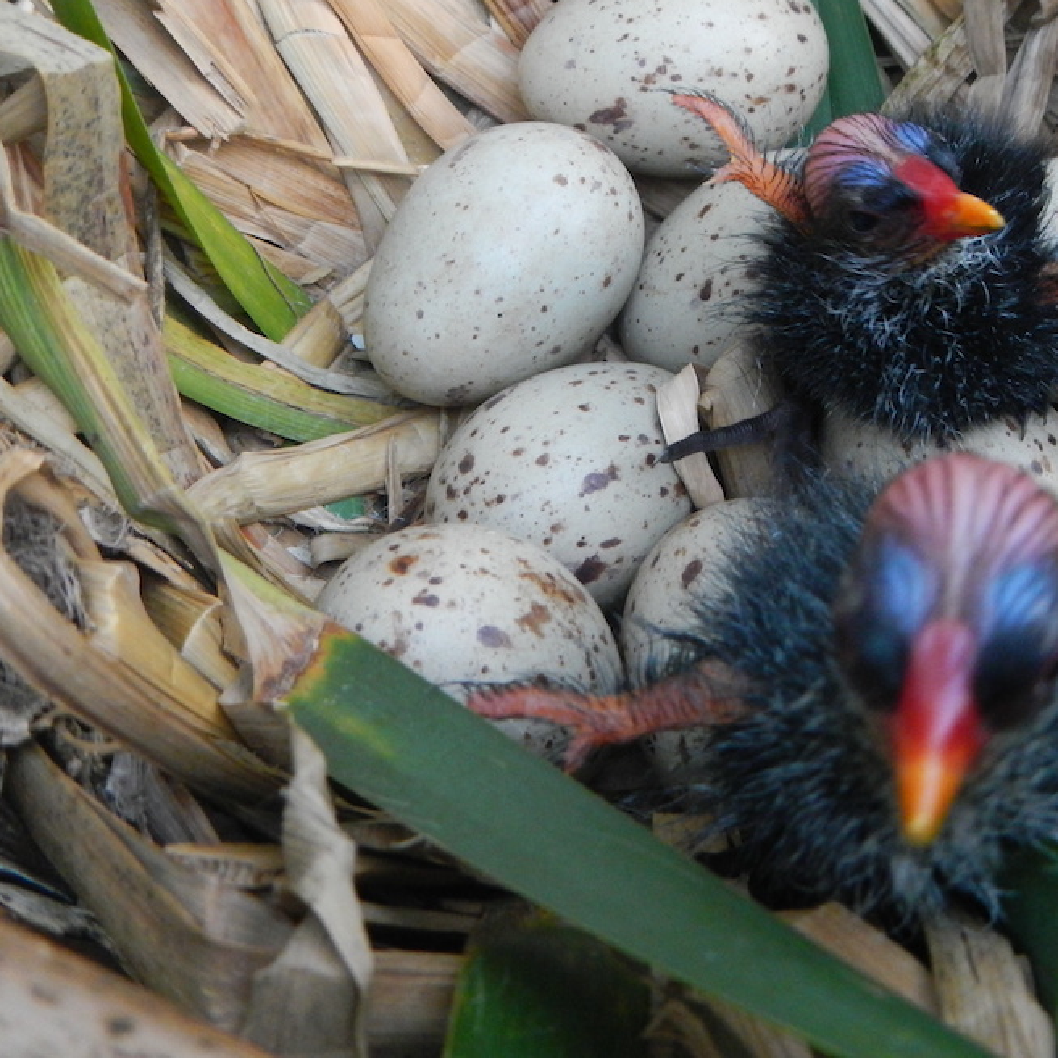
What's the green blade of grass at 260,391's width in cm? Just the number.
0.8

I'd like to know the distance between the white egg with brown spot at 681,52 and the green blade of grass at 260,391. (Unit: cm) Just the number.
7.7

How much distance separates the camera from the white egg with brown spot at 681,52 in cm? Just the number.
27.6

Please tell me the depth of the green blade of grass at 260,391 as seen from the camera. (Unit: cm) Just the number.
27.6

